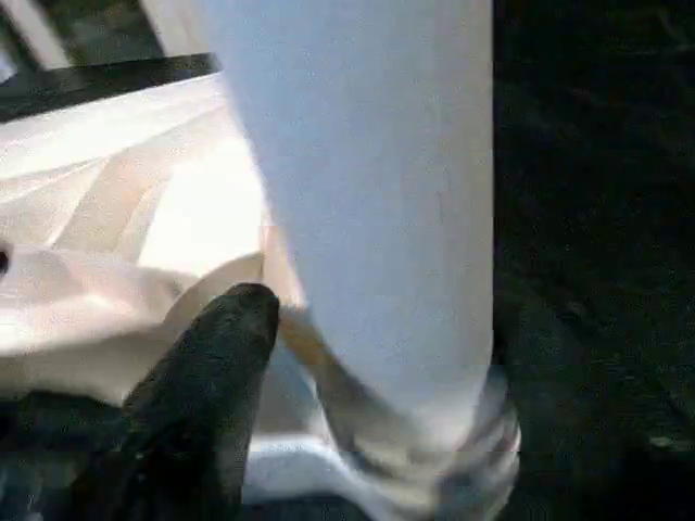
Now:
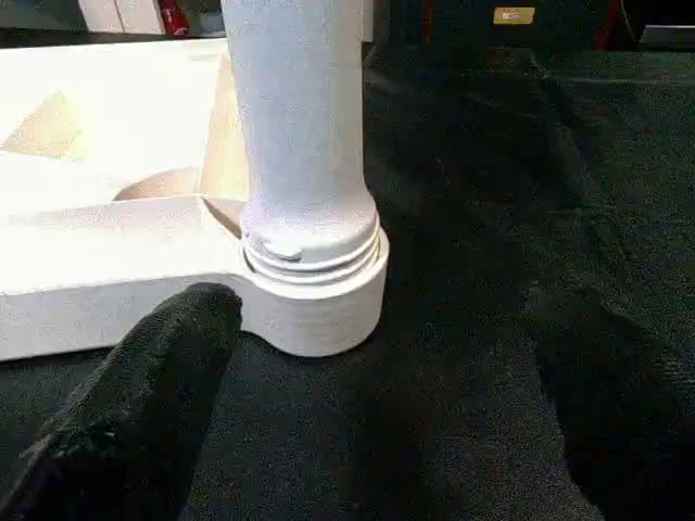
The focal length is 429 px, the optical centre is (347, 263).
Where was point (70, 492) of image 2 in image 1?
on the gripper
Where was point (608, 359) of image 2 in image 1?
on the gripper
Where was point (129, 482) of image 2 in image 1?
on the gripper
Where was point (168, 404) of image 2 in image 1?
on the gripper
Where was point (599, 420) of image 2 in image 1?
on the gripper
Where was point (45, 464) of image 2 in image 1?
on the gripper
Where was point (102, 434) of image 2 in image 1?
on the gripper
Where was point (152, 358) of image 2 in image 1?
on the gripper
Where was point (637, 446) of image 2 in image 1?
on the gripper
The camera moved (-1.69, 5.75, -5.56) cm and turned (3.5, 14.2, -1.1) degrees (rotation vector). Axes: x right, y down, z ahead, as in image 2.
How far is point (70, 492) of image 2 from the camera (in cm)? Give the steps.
Same point in image 1: it moves with the camera, so can't triangulate
Depth ≈ 5.3 cm
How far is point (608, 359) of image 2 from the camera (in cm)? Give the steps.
Same point in image 1: it moves with the camera, so can't triangulate
Depth ≈ 7.0 cm
